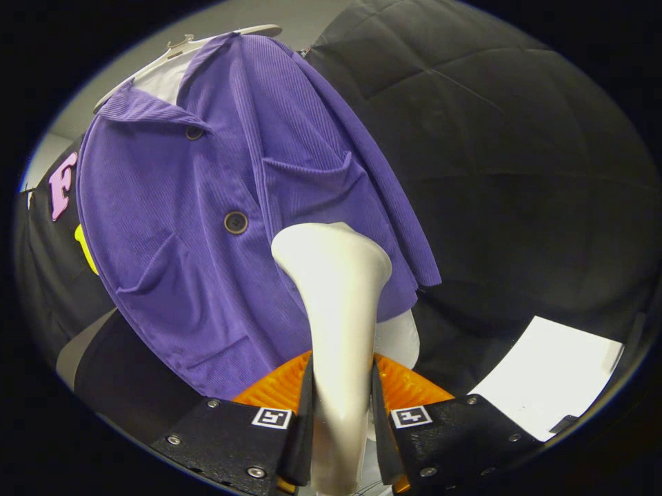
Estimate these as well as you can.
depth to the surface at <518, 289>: 0.44 metres
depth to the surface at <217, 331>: 0.19 metres
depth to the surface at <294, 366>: 0.11 metres
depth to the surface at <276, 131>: 0.18 metres
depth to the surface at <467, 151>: 0.42 metres
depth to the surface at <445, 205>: 0.57 metres
